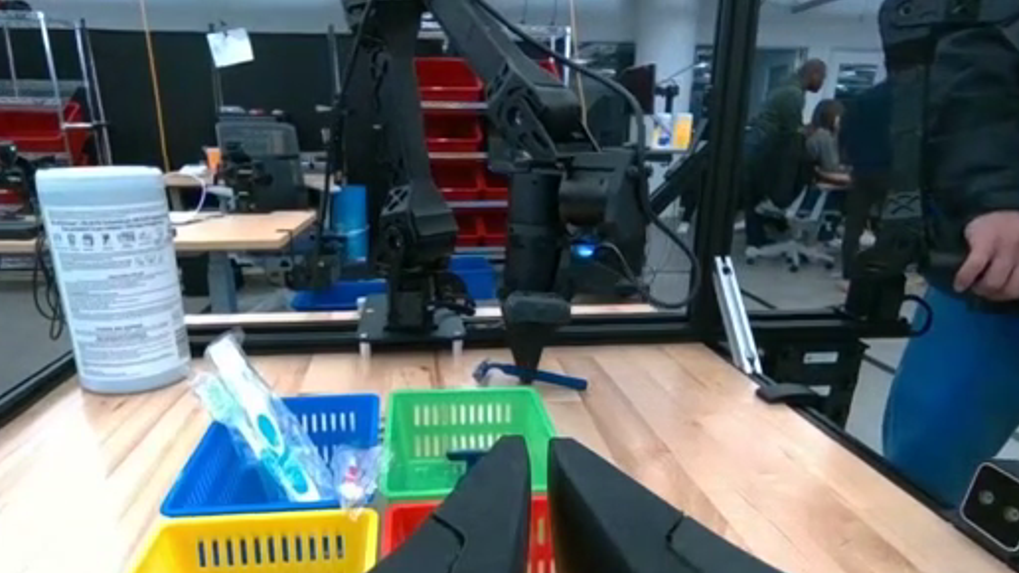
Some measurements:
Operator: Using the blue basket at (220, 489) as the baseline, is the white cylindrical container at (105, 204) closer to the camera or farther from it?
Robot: farther
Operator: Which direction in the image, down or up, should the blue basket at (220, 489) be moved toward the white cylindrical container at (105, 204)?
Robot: up
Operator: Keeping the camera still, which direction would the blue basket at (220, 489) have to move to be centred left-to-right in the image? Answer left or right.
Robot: right
